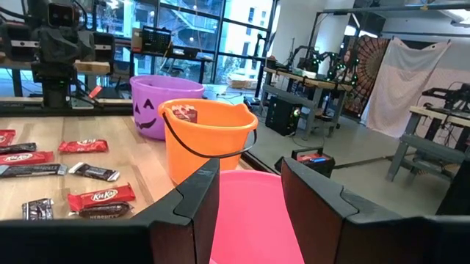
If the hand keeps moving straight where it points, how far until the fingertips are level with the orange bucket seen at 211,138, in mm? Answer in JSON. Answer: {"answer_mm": 217}
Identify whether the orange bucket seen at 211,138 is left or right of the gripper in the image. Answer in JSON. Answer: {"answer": "left"}
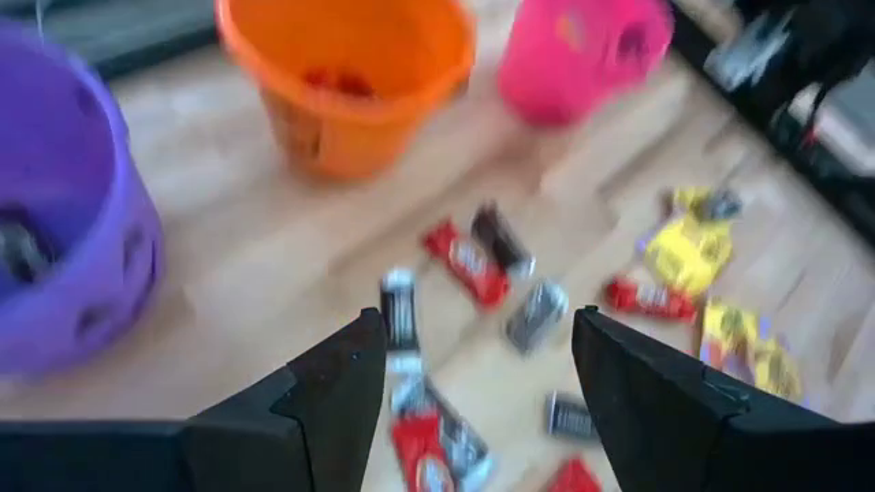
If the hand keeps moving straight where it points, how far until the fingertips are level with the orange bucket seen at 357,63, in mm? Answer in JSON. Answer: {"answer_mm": 328}
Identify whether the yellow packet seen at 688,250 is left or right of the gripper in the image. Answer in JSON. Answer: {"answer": "right"}
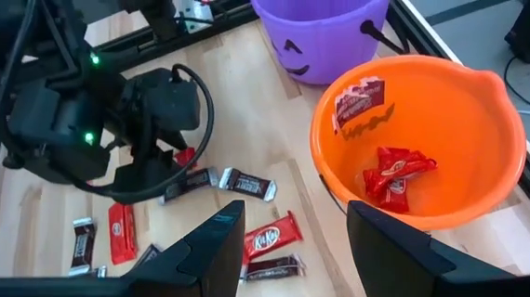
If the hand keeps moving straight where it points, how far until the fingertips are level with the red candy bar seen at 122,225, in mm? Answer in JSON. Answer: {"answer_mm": 260}
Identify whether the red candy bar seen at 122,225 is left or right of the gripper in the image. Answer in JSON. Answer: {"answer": "left"}
